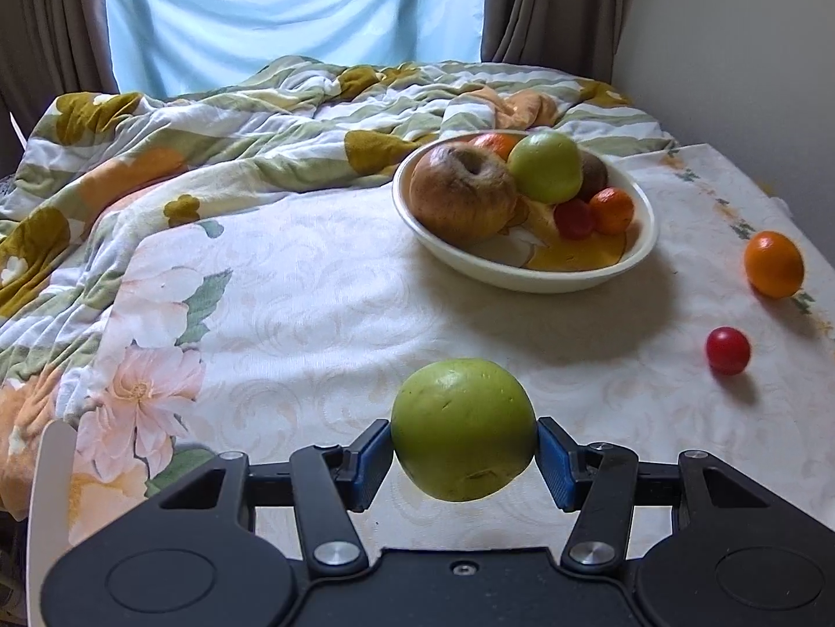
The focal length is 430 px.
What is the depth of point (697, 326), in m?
0.267
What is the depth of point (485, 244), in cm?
29.4
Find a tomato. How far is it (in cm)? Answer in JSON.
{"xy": [727, 351], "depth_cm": 23.1}
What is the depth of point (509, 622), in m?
0.048
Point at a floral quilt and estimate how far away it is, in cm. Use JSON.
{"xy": [175, 157], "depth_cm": 63.7}
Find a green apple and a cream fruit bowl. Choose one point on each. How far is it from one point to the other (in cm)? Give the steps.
Green apple: pixel (463, 428), depth ≈ 12.2 cm
Cream fruit bowl: pixel (526, 274), depth ≈ 23.5 cm
Offset in the image plane ≈ 6.8 cm
Depth offset = 23.5 - 12.2 = 11.3 cm
Straight-line distance = √(offset in the image plane² + depth offset²) = √(6.8² + 11.3²) = 13.2 cm
